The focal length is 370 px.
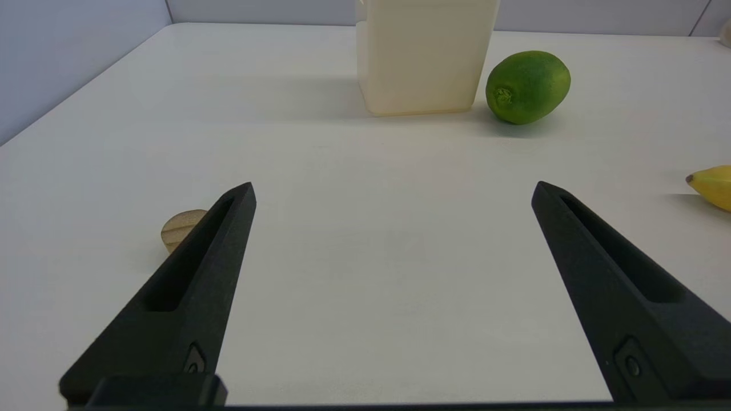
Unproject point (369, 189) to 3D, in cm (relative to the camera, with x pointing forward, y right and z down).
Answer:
(27.8, -0.1, -1.6)

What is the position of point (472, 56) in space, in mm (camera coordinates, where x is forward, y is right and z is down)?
(331, 92, -140)

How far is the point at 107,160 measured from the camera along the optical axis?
30.2cm

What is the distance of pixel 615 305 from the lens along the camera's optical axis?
0.262 ft

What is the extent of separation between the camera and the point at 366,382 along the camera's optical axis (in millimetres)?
170

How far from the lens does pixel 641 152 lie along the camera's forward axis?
323 mm

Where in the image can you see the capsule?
[181, 226]

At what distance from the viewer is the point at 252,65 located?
457 millimetres

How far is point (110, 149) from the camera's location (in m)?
0.315

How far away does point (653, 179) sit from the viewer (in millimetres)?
292

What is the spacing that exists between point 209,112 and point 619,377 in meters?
0.384

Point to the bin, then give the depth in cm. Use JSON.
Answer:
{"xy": [423, 68], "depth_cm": 33.2}

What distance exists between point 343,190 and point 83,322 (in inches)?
6.81

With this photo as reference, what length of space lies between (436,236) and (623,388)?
0.546ft

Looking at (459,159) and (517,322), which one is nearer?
(517,322)

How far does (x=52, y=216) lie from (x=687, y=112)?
0.575 meters

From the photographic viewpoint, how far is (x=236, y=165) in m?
0.300

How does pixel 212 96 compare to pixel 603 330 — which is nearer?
pixel 603 330
